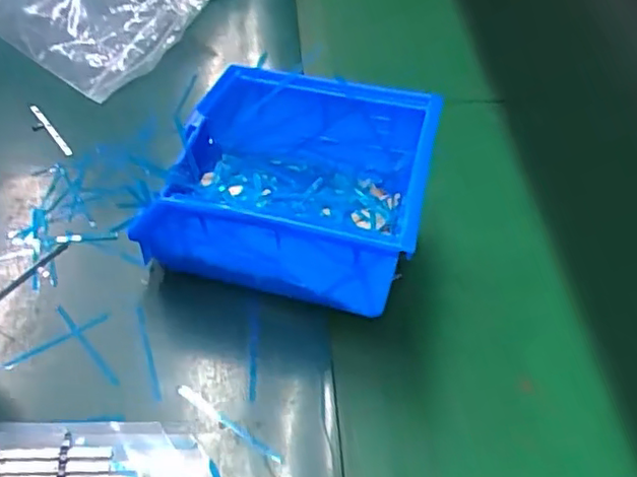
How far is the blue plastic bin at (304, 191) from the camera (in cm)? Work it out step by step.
Edge pixels: (170, 170), (419, 231)
Physical span ≈ 13.8 cm
Apparent span = √((419 − 170)² + (231 − 170)²) = 256 px
Focal length ≈ 660 px
Distance from the camera = focal length × physical span ÷ apparent span = 660 × 13.8 ÷ 256 = 35.6 cm
